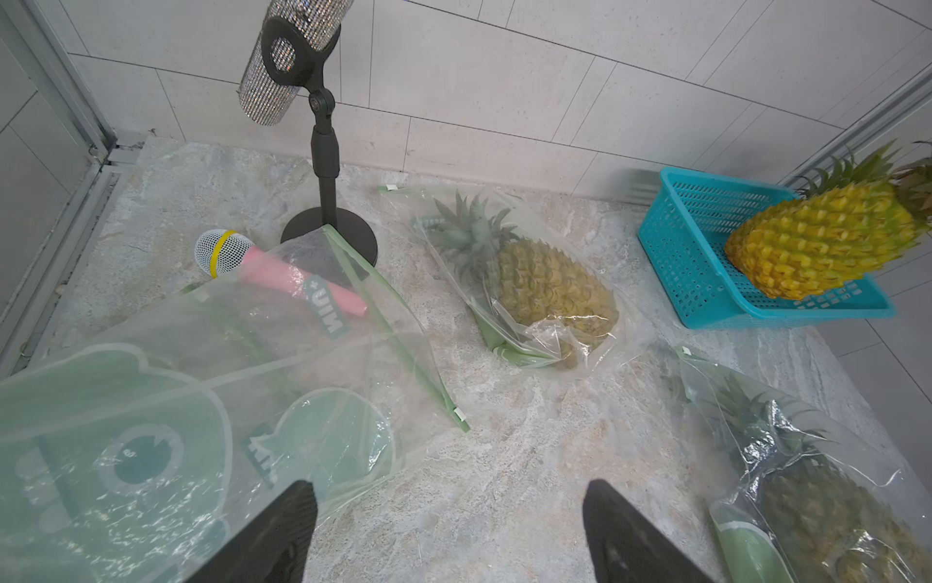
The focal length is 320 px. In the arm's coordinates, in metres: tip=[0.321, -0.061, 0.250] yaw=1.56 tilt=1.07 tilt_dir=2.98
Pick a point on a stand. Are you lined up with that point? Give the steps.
Stand: pixel (306, 71)
Where the gripper would land if lowered straight down: (382, 520)
Gap right in the picture ≈ -0.105 m
Gap up in the picture ≈ 0.263 m
Picture right, in the arm's axes = (cos(yaw), sin(yaw)) = (cos(1.56), sin(1.56)) = (0.011, 1.000)
Picture up, in the arm's axes = (-sin(yaw), cos(yaw)) = (-1.000, 0.011)
Move = gap right × picture right + gap up × picture up = -0.105 × (0.011, 1.000) + 0.263 × (-1.000, 0.011) = (-0.264, -0.102) m
Target = tip + move = (0.321, -0.061) + (-0.264, -0.102) = (0.057, -0.163) m
Length of the move = √((-0.264)² + (-0.102)²) = 0.283 m
Lined up (within 0.02 m)? 0.283 ≥ 0.02, so no
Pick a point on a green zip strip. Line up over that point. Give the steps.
Green zip strip: pixel (338, 244)
Where the gripper would land if lowered straight down: (382, 520)
Gap right in the picture ≈ -0.082 m
Gap up in the picture ≈ 0.245 m
Picture right, in the arm's axes = (cos(yaw), sin(yaw)) = (cos(1.56), sin(1.56)) = (0.011, 1.000)
Picture up, in the arm's axes = (-sin(yaw), cos(yaw)) = (-1.000, 0.011)
Move = gap right × picture right + gap up × picture up = -0.082 × (0.011, 1.000) + 0.245 × (-1.000, 0.011) = (-0.246, -0.079) m
Target = tip + move = (0.321, -0.061) + (-0.246, -0.079) = (0.075, -0.140) m
Length of the move = √((-0.246)² + (-0.079)²) = 0.258 m
Lined up before moving (within 0.02 m)? 0.258 ≥ 0.02, so no
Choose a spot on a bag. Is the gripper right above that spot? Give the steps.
Bag: pixel (555, 318)
Where the gripper would land if lowered straight down: (382, 520)
Gap right in the picture ≈ 0.136 m
Gap up in the picture ≈ 0.150 m
Picture right, in the arm's axes = (cos(yaw), sin(yaw)) = (cos(1.56), sin(1.56)) = (0.011, 1.000)
Picture up, in the arm's axes = (-sin(yaw), cos(yaw)) = (-1.000, 0.011)
Move = gap right × picture right + gap up × picture up = 0.136 × (0.011, 1.000) + 0.150 × (-1.000, 0.011) = (-0.149, 0.138) m
Target = tip + move = (0.321, -0.061) + (-0.149, 0.138) = (0.172, 0.077) m
Length of the move = √((-0.149)² + 0.138²) = 0.203 m
Lined up (within 0.02 m)? 0.203 ≥ 0.02, so no
